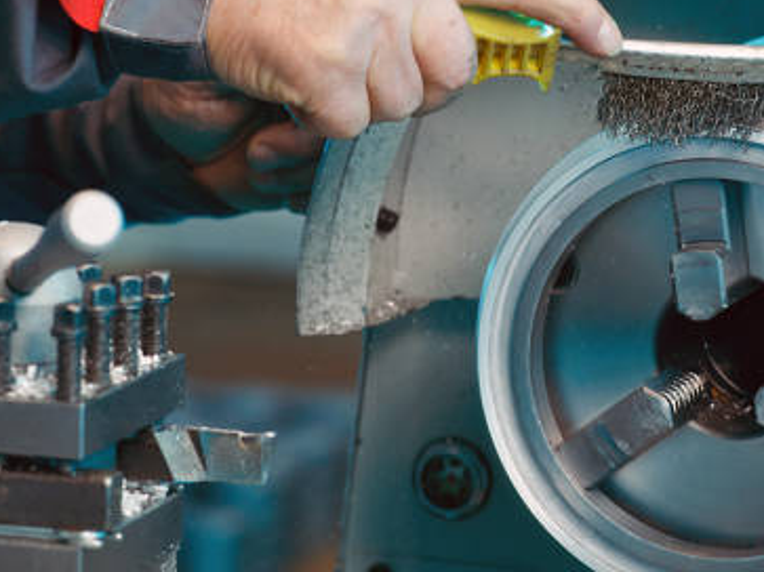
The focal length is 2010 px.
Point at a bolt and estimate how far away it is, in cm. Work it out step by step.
Position in the image: (99, 331)
Opposite edges: (97, 383), (102, 282)
Apparent size = √((102 − 97)² + (383 − 282)²) = 101 px
Physical size ≈ 4.0 cm
Distance = focal length × physical size ÷ apparent size = 2010 × 4.0 ÷ 101 = 79.6 cm
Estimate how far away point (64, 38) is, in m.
0.899
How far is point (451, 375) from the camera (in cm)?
100.0
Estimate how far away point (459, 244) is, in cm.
98.5
